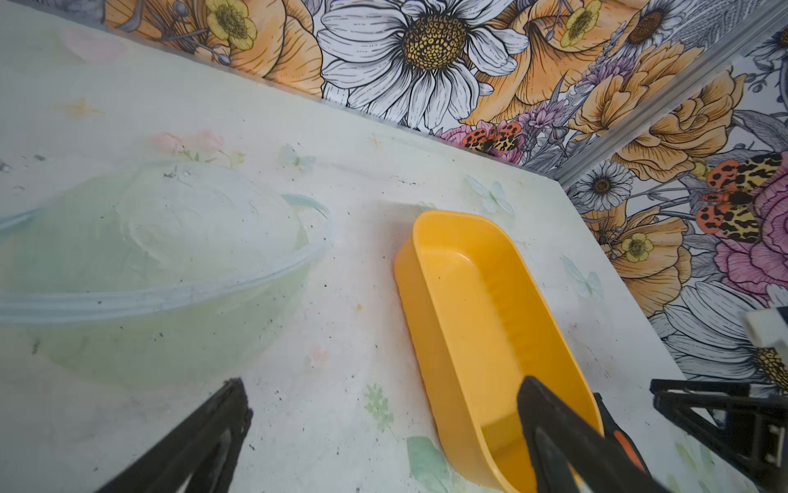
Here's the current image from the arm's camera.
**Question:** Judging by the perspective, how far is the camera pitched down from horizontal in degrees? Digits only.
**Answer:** 46

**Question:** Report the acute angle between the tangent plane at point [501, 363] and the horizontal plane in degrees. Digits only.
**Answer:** 1

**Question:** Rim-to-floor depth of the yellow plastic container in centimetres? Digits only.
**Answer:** 6

